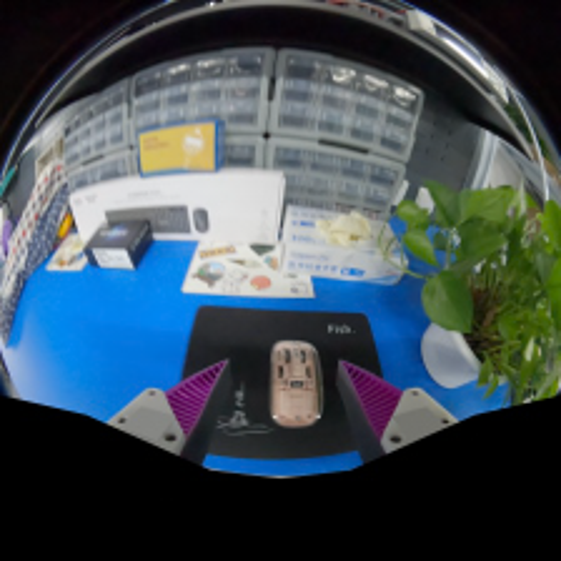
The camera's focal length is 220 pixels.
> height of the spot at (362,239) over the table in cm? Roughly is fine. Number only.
7
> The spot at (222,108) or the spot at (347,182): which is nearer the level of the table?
spot at (347,182)
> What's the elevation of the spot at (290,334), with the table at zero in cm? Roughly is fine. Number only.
0
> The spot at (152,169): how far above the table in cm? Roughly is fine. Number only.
16
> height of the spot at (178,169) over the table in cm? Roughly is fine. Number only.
15
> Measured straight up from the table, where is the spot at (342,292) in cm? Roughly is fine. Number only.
0
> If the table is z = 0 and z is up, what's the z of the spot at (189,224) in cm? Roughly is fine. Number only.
4
